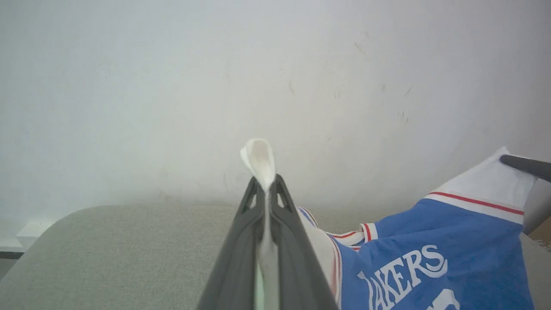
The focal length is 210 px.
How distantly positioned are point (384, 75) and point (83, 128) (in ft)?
2.06

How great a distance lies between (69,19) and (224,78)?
268 millimetres

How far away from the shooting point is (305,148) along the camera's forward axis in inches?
19.85

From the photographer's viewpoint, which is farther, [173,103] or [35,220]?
[35,220]

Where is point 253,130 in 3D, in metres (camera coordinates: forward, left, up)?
(0.469, 0.045, 0.043)

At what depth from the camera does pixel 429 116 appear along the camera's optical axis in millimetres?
489

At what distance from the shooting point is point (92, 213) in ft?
1.21

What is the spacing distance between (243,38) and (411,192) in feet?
2.00

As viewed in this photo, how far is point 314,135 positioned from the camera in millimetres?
490

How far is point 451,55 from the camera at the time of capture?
0.42m

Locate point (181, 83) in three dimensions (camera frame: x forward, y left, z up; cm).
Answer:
(40.5, 17.6, 12.8)

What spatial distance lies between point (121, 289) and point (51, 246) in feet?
0.49

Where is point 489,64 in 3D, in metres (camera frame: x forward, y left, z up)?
(0.434, -0.463, 0.186)

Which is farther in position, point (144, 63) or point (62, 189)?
point (62, 189)

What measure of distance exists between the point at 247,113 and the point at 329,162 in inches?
9.34

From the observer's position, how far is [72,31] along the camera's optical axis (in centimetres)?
34.1

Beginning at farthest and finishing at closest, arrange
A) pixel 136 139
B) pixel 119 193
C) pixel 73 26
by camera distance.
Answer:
pixel 119 193
pixel 136 139
pixel 73 26

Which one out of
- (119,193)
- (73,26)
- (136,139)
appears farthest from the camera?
(119,193)

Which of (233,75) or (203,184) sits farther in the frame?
(203,184)

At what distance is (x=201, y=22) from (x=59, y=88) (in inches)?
11.87

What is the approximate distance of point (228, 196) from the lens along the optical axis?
56.0cm

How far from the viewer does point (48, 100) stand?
395mm

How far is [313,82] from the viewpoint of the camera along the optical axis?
0.43m
